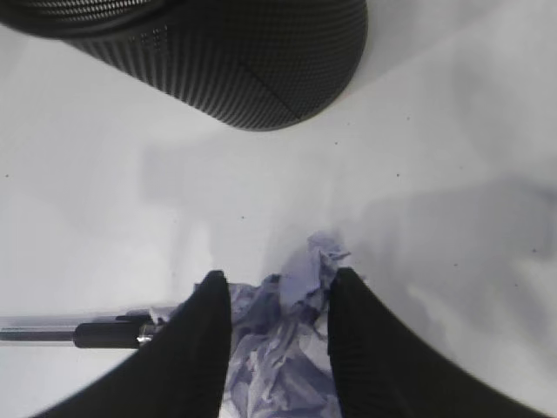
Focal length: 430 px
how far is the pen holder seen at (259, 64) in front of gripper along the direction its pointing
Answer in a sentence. The approach depth from the fingertips to the pen holder seen at (259, 64) is about 0.4in.
